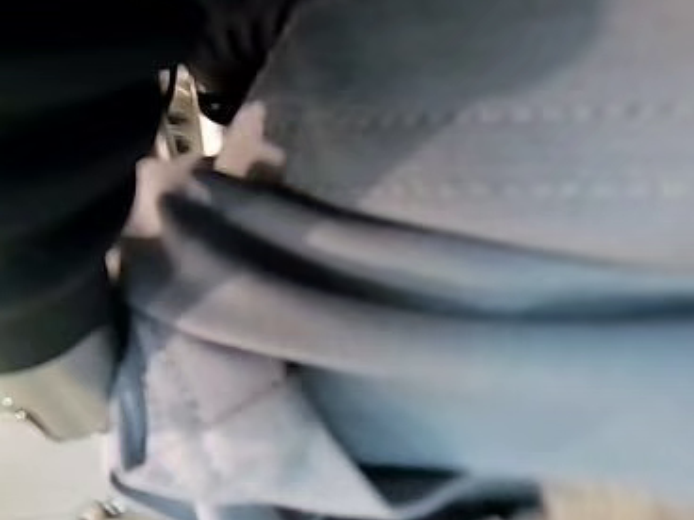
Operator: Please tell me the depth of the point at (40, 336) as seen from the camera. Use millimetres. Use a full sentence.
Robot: The distance between the camera and the point at (40, 336) comes out to 80 millimetres.
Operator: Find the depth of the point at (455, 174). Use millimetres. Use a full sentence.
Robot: From the viewpoint of this photo, the point at (455, 174) is 88 millimetres away.
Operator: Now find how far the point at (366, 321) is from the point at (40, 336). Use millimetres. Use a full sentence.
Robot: Between the point at (40, 336) and the point at (366, 321), the distance is 49 millimetres.
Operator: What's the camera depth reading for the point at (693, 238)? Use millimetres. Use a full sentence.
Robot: The point at (693, 238) appears at a camera distance of 70 millimetres.
